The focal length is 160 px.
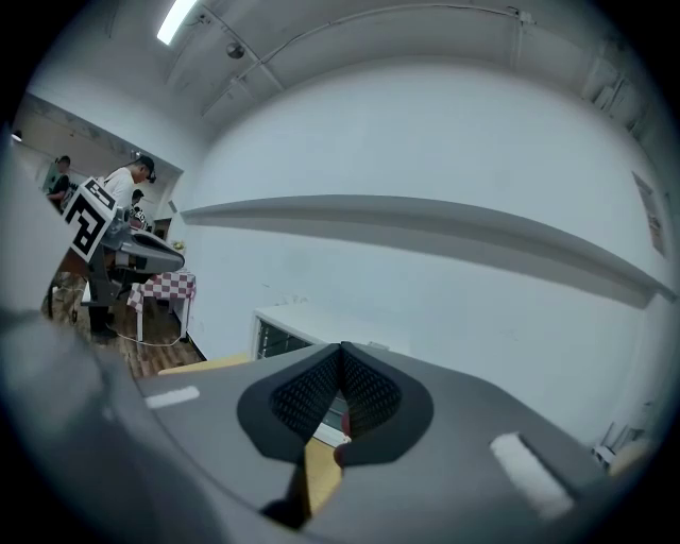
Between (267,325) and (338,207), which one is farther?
(338,207)

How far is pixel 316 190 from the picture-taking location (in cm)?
69.0

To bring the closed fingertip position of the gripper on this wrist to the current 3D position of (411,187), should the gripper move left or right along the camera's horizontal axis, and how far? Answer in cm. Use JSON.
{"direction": "right", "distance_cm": 26.5}

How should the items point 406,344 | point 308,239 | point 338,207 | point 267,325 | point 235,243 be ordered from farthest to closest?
point 235,243, point 308,239, point 338,207, point 267,325, point 406,344

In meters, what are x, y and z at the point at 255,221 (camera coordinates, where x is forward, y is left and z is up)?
(1.081, 0.625, 0.331)

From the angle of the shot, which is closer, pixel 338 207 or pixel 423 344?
pixel 423 344

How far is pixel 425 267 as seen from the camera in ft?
2.011

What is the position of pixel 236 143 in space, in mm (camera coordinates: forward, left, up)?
(1293, 1116, 1314)

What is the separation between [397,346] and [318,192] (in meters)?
0.666

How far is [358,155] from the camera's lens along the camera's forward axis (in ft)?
2.075

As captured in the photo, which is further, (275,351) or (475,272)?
(475,272)

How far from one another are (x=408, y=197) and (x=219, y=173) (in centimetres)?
181.7

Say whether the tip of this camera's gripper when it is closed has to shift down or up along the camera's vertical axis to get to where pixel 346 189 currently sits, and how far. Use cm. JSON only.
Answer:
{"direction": "up", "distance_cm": 37.0}

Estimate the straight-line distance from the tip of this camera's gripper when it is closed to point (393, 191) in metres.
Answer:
0.585

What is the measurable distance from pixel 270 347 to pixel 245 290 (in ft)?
2.315

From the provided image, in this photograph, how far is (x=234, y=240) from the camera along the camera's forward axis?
1163 mm

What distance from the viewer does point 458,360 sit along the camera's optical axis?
498mm

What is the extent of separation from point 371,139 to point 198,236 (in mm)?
2092

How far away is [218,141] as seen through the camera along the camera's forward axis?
169.4cm

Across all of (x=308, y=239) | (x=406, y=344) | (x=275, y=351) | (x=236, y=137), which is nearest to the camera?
(x=406, y=344)

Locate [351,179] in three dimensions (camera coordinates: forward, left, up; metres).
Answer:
(0.626, -0.044, 0.367)

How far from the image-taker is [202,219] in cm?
157.5

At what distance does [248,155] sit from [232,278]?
3.363ft

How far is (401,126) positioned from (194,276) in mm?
2189

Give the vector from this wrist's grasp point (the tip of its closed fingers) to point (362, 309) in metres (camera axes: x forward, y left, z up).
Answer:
(0.579, -0.104, -0.136)

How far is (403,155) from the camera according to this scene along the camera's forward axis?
551mm

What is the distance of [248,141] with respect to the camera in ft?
3.821
